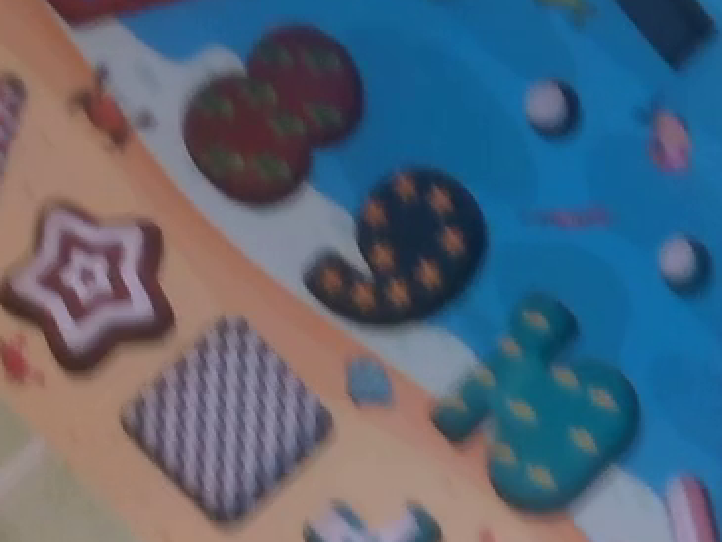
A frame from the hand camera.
Q1. How far off is the spot at <380, 295> from whoever took this picture (mm)?
A1. 275

Q2. Could you estimate how far the spot at <246, 198> is from the camera (mm)?
A2. 273

Q3. Kindly provide the distance between the spot at <556, 438> and the spot at <578, 76>. [mm]
A3. 85

Q4. Between the spot at <451, 184> and the spot at <218, 99>, what's the distance (mm)?
A4. 56

Q5. What's the depth of the spot at <451, 184> in this frame (mm)?
A5. 277

Q6. Work out how far the spot at <556, 438> is from the camera's viewpoint. [mm]
A6. 280

